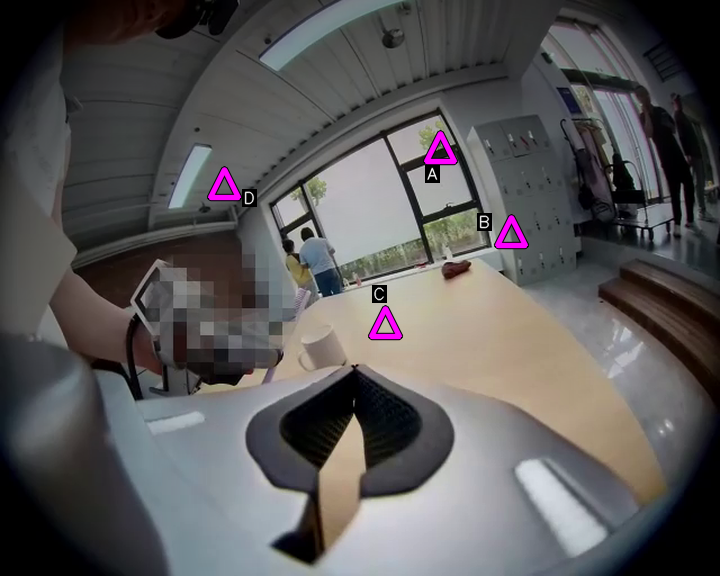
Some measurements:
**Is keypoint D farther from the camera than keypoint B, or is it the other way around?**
keypoint D

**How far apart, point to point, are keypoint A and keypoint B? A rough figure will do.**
1.5 m

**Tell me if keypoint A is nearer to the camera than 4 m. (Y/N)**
Y

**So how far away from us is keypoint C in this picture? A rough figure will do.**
0.5 m

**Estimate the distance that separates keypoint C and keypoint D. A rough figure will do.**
3.3 m

